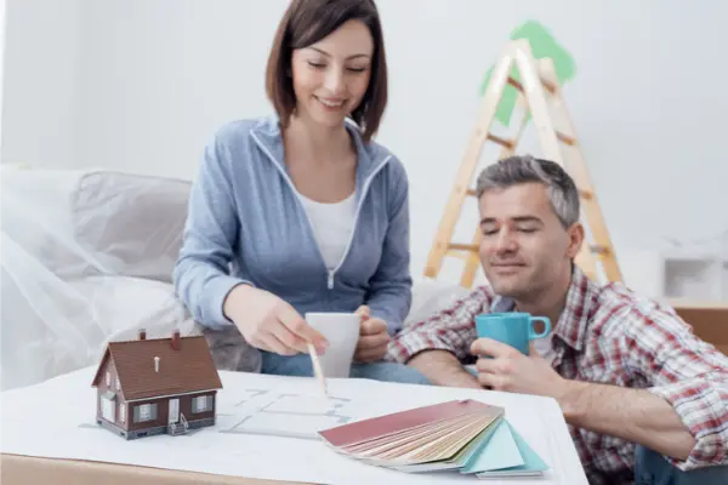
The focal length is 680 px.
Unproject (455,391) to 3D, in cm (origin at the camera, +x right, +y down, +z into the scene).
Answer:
(10, 17, 77)

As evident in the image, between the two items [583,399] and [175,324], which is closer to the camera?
[583,399]

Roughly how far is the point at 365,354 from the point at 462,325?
0.26 meters

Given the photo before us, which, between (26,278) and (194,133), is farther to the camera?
(194,133)

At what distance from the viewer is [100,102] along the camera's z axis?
2.51 m

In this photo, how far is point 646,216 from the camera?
2398 millimetres

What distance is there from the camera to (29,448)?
510mm

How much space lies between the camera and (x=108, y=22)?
251cm

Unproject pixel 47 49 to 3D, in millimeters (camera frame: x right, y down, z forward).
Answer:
(-1032, -632, 2234)

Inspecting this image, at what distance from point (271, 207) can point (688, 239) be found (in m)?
1.79

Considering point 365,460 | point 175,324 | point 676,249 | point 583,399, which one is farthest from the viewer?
point 676,249

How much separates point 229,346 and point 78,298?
0.28 m

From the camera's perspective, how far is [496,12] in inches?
97.6

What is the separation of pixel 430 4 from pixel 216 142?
165 centimetres

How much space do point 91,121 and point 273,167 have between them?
5.43 ft

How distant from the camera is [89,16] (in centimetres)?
247

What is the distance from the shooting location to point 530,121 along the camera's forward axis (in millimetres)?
2449

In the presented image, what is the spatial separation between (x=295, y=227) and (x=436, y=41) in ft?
5.38

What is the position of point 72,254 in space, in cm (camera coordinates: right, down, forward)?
(-54, 2, 126)

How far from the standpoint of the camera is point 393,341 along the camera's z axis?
113cm

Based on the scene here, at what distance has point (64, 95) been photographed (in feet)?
7.77

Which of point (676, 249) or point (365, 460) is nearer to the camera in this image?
point (365, 460)

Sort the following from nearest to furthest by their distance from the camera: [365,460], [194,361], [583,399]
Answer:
[365,460]
[194,361]
[583,399]
